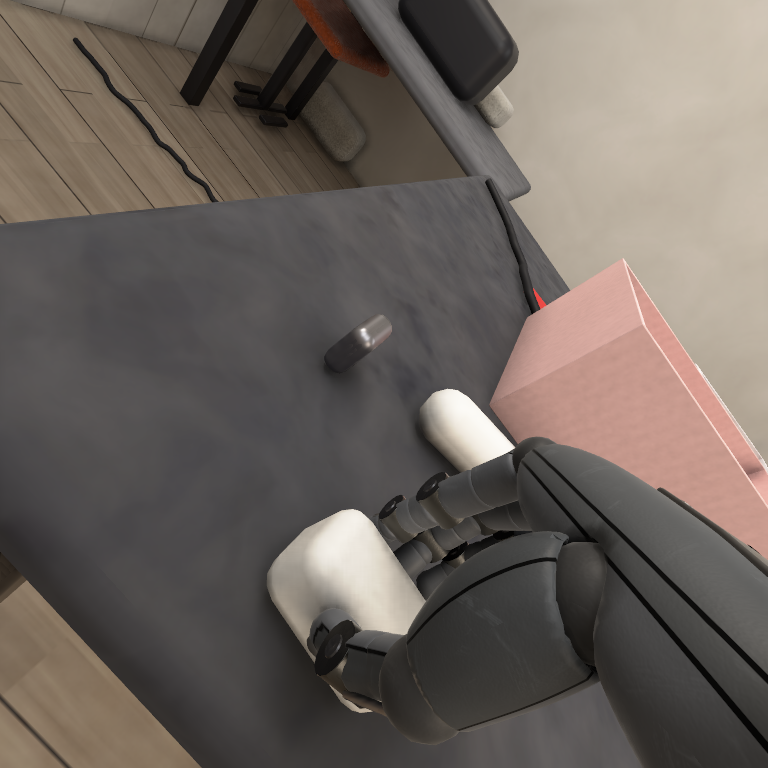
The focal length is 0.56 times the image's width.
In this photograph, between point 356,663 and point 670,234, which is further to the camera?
point 670,234

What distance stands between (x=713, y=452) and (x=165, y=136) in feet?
5.218

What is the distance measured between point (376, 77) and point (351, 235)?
6.892 feet

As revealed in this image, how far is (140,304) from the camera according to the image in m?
0.169

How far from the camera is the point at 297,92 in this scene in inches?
76.08

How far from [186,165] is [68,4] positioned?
53.1 centimetres

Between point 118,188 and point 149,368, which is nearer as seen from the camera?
point 149,368

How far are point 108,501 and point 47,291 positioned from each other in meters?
0.074

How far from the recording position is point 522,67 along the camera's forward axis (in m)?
1.767

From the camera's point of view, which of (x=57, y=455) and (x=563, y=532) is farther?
(x=57, y=455)

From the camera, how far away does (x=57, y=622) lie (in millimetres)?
657

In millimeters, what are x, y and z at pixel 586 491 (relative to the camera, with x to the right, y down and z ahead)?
(39, 21, 84)

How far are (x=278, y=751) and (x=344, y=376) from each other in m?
0.155

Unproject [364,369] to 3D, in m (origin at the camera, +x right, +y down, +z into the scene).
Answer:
(-0.011, -0.008, 0.253)

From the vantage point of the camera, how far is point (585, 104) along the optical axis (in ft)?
5.697

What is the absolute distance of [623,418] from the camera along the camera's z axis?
1.018 feet

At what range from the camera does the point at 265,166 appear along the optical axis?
5.486 ft

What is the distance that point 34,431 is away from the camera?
125 mm

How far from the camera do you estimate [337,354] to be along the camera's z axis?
0.217 metres

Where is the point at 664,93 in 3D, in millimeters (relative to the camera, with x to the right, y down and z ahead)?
(1037, -1074, 1633)

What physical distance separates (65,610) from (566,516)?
5.45 inches

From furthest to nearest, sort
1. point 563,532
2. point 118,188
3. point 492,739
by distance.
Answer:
point 118,188 → point 492,739 → point 563,532

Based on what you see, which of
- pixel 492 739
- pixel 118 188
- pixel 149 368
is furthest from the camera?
pixel 118 188
